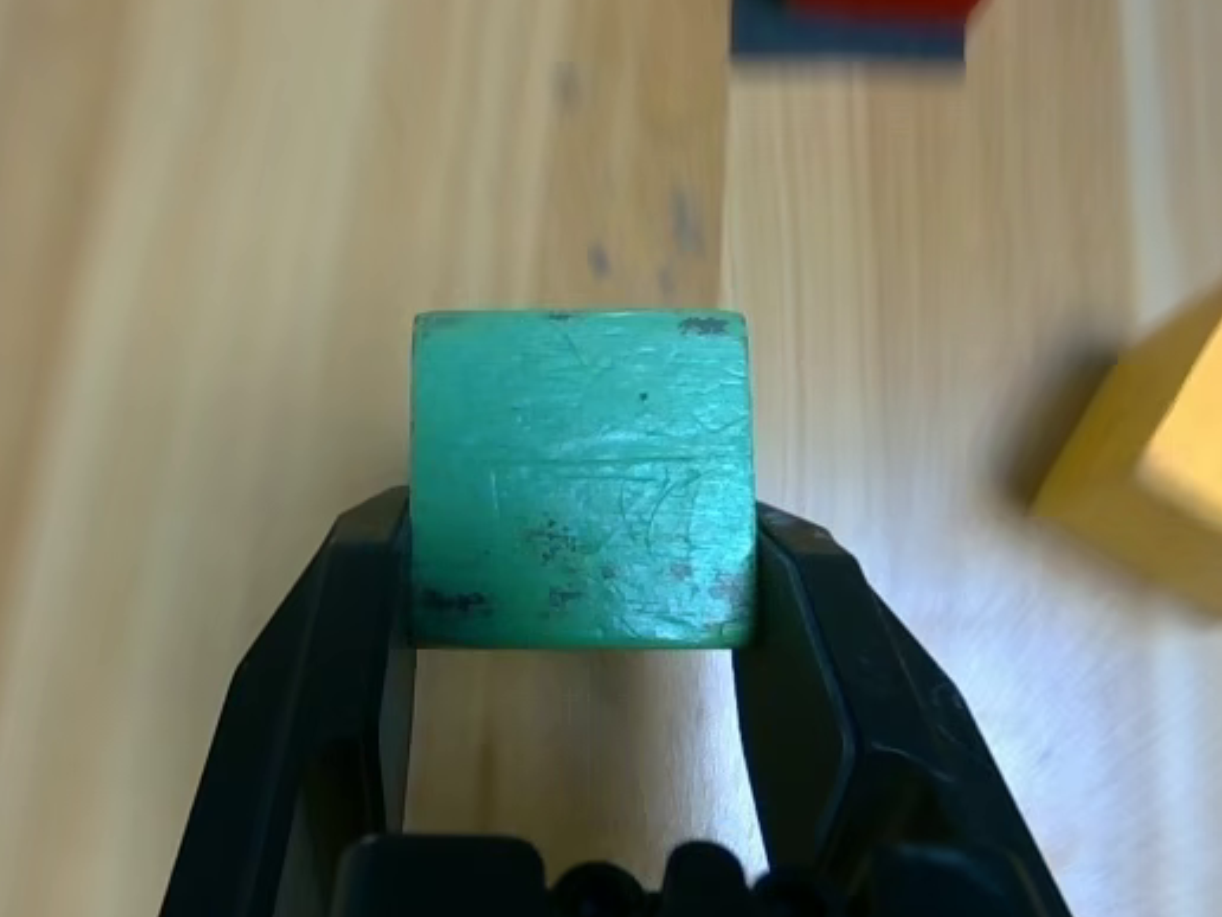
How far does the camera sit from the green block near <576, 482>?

Approximately 10.5 centimetres

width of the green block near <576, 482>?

Approximately 3.9 centimetres

